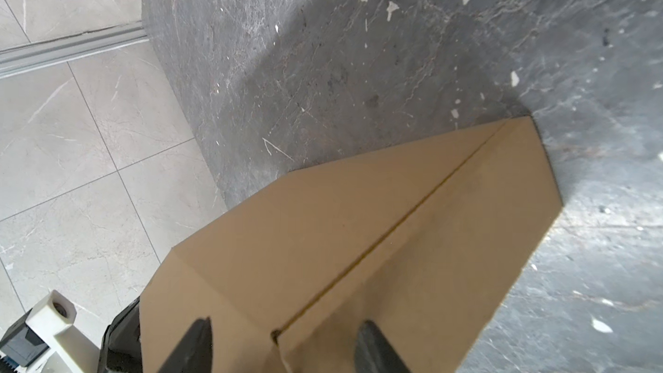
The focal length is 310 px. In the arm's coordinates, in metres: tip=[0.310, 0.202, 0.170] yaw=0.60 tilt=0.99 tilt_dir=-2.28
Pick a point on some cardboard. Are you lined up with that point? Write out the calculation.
Cardboard: pixel (398, 235)
Where the gripper would land if lowered vertically: (281, 335)
Error right in the image ≈ 0.000 m
Error up in the image ≈ 0.009 m
Image right, in the arm's axes = (cos(yaw), sin(yaw)) = (cos(0.60), sin(0.60)) = (0.825, 0.565)
Image up, in the arm's axes = (-sin(yaw), cos(yaw)) = (-0.565, 0.825)
Move = error right × image right + error up × image up = 0.000 × (0.825, 0.565) + 0.009 × (-0.565, 0.825) = (-0.005, 0.007) m
New position = tip + move = (0.310, 0.202) + (-0.005, 0.007) = (0.305, 0.209) m
Distance to move = √((-0.005)² + 0.007²) = 0.009 m
Lined up (within 0.02 m)? 0.009 < 0.02, so yes
